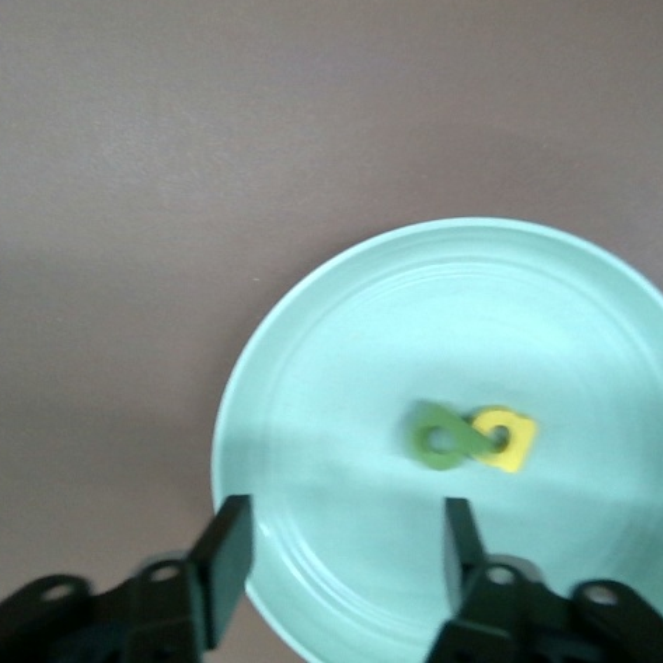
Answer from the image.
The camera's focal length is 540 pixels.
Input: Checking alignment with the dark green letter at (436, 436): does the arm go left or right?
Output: right
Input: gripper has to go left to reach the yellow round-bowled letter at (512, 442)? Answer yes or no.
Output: no
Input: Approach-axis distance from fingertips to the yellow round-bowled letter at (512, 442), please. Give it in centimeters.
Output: roughly 5.6 cm
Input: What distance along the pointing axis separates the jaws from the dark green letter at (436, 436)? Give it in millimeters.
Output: roughly 60 mm
